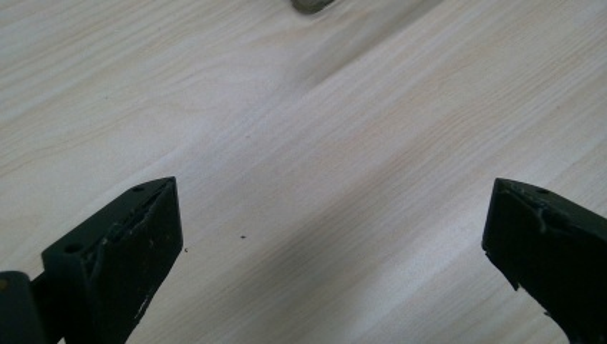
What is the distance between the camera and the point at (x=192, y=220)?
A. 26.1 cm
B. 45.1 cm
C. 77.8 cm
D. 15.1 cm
D
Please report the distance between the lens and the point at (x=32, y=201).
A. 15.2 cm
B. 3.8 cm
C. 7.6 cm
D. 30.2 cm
A
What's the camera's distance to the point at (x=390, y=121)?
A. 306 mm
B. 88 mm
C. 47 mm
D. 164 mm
D
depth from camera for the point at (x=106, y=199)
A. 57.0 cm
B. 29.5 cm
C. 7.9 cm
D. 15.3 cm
D
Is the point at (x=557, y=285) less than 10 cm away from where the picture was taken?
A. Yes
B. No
A
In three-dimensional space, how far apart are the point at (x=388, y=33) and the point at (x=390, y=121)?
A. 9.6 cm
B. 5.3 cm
B
